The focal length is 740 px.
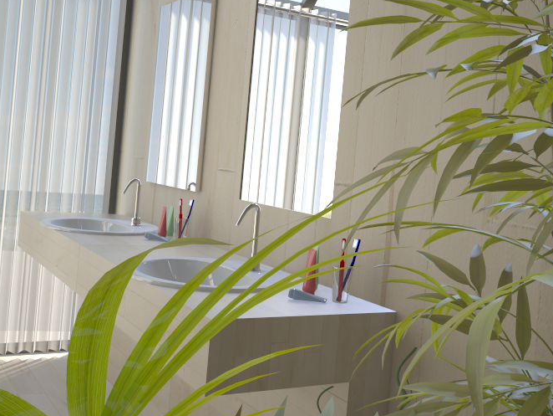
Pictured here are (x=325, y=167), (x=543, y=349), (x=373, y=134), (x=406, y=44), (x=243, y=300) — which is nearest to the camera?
(x=406, y=44)

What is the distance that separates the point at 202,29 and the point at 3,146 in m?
1.31

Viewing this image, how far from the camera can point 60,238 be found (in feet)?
9.96

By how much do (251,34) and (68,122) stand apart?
1566mm

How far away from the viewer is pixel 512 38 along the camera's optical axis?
1629mm

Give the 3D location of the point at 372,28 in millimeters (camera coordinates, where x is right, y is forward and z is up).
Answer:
(280, 2108, 519)

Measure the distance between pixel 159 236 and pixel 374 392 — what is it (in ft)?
4.53

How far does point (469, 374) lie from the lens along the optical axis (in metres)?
0.42

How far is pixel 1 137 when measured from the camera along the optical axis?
12.6ft

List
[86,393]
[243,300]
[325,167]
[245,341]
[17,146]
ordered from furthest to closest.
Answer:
[17,146] → [325,167] → [243,300] → [245,341] → [86,393]

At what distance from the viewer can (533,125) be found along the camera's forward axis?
64cm

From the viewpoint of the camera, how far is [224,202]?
9.70 ft

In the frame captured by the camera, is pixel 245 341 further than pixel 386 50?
No

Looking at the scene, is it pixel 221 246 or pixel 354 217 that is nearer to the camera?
pixel 354 217

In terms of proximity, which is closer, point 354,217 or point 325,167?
point 354,217

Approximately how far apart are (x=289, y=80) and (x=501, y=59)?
3.31ft

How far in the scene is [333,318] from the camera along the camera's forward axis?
187cm

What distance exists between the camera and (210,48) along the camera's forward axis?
3.13 m

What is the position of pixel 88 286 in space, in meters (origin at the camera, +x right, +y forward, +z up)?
(-0.65, 2.63, -0.27)

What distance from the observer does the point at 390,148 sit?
79.3 inches

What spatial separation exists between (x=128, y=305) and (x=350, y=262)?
0.67 metres

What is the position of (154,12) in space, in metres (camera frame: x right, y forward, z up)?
(-0.63, 3.82, 1.01)

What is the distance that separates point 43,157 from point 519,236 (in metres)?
2.95
